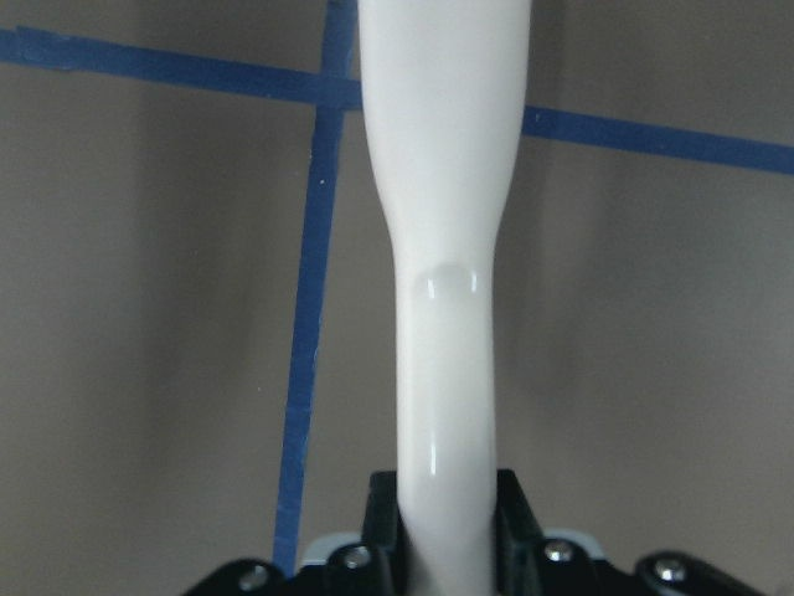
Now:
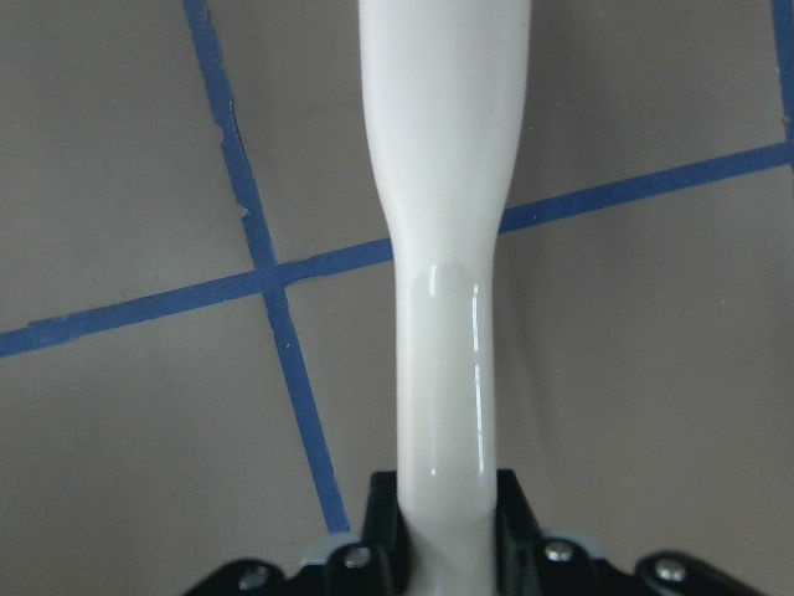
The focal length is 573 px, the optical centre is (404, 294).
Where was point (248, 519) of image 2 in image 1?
[203, 363]
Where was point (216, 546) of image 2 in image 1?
[155, 379]
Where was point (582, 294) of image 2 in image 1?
[670, 256]
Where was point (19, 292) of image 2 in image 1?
out of view
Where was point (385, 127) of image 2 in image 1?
moved
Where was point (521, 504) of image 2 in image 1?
on the gripper
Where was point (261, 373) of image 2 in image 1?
[279, 201]
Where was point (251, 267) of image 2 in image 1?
[316, 68]
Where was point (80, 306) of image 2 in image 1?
[90, 31]
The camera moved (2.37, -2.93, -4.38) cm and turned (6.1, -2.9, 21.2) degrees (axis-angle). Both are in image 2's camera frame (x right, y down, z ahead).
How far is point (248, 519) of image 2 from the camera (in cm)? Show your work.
Match in image 1: (203, 363)
Lens distortion: small
Without the rotation = (203, 363) rotated by (-6.1, 2.9, -21.2) degrees = (280, 487)
Disparity in x = 280 - 248 = 32 px
Pixels from centre = 280 - 404 = -124 px
Depth = (focal length * move right - pixels from centre * move ahead) / disparity = (573 * 2.37 - (-124) * (-4.38)) / 32 = (1358.01 - 543.12) / 32 = 814.89 / 32 = 25.5 cm
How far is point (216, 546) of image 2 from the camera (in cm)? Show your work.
Match in image 1: (155, 379)
Lens distortion: small
Without the rotation = (155, 379) rotated by (-6.1, 2.9, -21.2) degrees = (240, 520)
Disparity in y = 520 - 546 = -26 px
Pixels from centre = 520 - 294 = 226 px
Depth = (focal length * move down - pixels from centre * move ahead) / disparity = (573 * (-2.93) - 226 * (-4.38)) / (-26) = (-1678.89 - (-989.88)) / (-26) = -689.01 / (-26) = 26.5 cm
